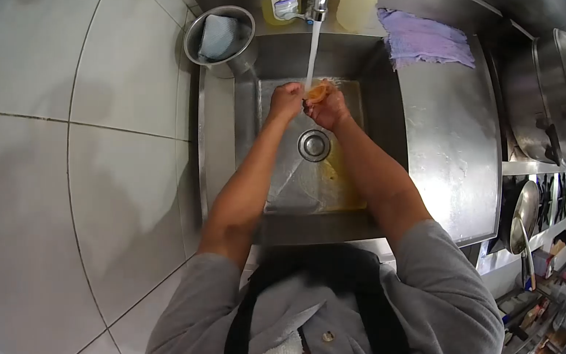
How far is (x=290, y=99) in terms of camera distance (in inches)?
17.48

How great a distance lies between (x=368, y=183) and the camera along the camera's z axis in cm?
35.8

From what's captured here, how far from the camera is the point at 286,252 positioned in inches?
19.21

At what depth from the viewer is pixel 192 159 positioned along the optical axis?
1.814ft

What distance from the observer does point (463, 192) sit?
18.82 inches

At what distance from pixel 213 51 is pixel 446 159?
63.6 centimetres

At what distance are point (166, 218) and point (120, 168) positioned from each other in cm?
15.5

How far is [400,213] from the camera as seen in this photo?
29.0 cm

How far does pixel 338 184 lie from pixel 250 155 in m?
0.48

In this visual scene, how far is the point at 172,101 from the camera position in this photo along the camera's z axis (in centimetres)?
45.7

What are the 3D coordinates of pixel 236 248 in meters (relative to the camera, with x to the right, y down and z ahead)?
(-0.069, 0.108, 0.323)

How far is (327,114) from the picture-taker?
0.48m

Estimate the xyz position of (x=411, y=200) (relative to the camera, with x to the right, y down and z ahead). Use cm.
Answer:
(19.5, 3.6, 30.0)

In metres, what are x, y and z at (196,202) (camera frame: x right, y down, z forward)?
(-0.223, 0.065, 0.545)

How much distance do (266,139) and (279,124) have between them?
0.04 m

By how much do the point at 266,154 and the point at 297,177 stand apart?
0.40 meters

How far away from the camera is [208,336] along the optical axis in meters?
0.17
